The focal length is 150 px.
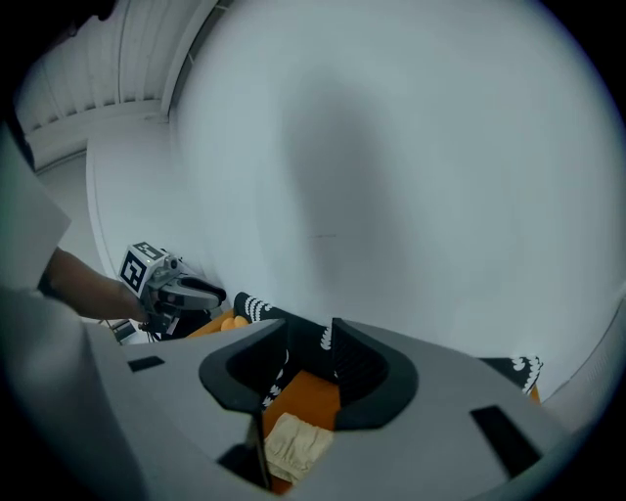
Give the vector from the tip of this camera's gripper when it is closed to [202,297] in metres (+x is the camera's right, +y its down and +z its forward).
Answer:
(-0.180, 0.033, 0.102)

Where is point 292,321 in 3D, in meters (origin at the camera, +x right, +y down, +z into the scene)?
(-0.095, 0.346, 0.642)

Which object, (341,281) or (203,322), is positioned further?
(203,322)

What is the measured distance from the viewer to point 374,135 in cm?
25.3

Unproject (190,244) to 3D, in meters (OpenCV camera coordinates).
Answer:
(-1.332, -0.035, 1.328)

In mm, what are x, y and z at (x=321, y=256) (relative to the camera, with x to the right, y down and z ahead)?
(25, 30, 455)

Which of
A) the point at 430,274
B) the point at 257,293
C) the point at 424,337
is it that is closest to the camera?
the point at 430,274

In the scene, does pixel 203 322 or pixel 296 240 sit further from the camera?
pixel 203 322

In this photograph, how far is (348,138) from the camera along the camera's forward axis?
28.5cm

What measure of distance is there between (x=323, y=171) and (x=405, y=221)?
231 millimetres

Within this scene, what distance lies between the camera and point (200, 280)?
24.8cm

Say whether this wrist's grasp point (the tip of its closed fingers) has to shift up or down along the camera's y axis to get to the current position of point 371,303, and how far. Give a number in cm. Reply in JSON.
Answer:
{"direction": "down", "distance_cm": 11.3}

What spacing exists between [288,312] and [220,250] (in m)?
0.72

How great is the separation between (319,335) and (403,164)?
0.61 meters

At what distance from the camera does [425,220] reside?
25.6cm

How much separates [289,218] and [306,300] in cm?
33.2

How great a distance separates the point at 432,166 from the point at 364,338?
0.32 m

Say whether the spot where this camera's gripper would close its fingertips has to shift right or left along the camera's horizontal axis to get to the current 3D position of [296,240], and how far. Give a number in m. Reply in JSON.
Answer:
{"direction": "left", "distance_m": 0.048}

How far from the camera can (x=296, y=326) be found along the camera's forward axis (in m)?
0.62

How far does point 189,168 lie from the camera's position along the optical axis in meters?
1.01

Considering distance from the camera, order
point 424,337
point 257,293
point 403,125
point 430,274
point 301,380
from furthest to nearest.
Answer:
point 257,293 → point 301,380 → point 424,337 → point 430,274 → point 403,125

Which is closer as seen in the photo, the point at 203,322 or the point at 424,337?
the point at 424,337

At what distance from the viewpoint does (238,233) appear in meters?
0.74

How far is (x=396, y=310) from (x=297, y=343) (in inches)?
18.15

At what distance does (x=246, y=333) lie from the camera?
0.07 metres

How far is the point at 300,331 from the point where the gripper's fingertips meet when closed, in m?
0.58

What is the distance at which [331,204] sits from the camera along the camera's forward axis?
1.222ft
